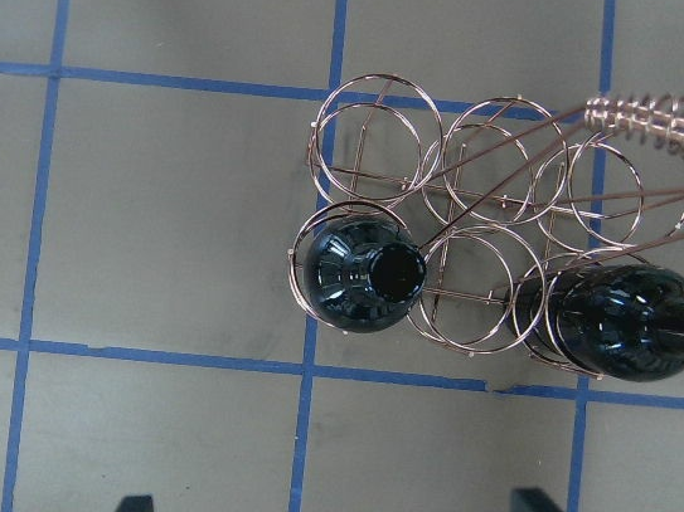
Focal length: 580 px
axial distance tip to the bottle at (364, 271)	10 centimetres
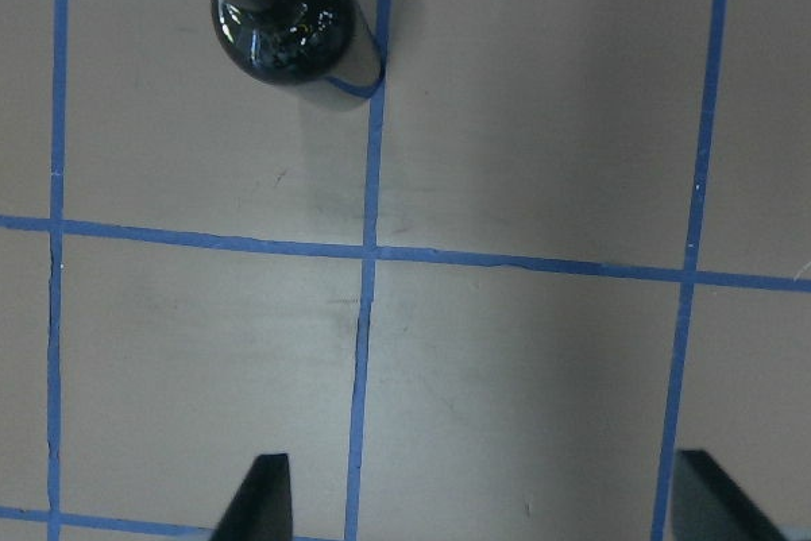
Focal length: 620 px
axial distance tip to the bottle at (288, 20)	13 centimetres
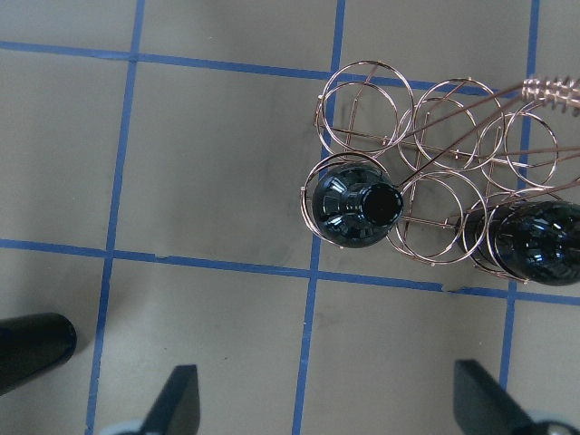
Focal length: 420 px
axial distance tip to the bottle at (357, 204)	10 centimetres
